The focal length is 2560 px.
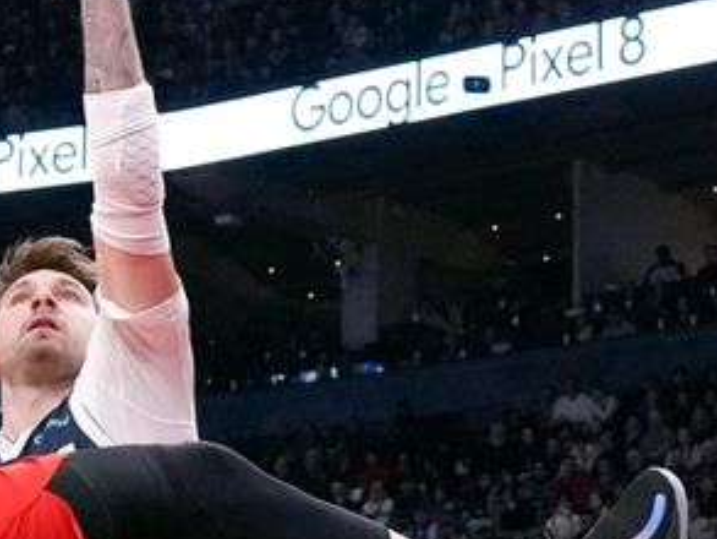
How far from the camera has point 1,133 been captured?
2828 centimetres

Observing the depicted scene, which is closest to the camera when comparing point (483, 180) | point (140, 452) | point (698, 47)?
point (140, 452)

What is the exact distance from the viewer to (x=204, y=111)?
27.3m

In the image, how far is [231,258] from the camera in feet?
109

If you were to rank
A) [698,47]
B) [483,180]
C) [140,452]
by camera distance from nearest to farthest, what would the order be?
[140,452] < [698,47] < [483,180]

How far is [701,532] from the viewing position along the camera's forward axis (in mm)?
19086

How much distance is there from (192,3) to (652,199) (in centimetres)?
585

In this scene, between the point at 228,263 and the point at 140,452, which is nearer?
the point at 140,452

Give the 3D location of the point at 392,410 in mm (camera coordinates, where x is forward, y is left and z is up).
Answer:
(28068, -369, -1530)

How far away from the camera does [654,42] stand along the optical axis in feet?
80.0

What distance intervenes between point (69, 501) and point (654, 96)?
73.7 ft

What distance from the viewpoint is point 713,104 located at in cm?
2675

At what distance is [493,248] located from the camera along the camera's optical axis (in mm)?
32876

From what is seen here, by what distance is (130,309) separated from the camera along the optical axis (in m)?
4.50

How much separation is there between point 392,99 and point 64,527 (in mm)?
22324

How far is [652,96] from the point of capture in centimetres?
2598

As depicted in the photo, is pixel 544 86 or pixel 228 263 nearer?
pixel 544 86

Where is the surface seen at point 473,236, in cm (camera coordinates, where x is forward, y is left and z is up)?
(3244, -144, 42)

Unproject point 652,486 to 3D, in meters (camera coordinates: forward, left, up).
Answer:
(4.87, -0.55, -0.40)

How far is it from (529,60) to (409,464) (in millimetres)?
4120

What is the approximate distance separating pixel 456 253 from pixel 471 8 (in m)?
5.80

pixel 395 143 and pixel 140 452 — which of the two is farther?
pixel 395 143

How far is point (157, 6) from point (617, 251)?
6.19 meters
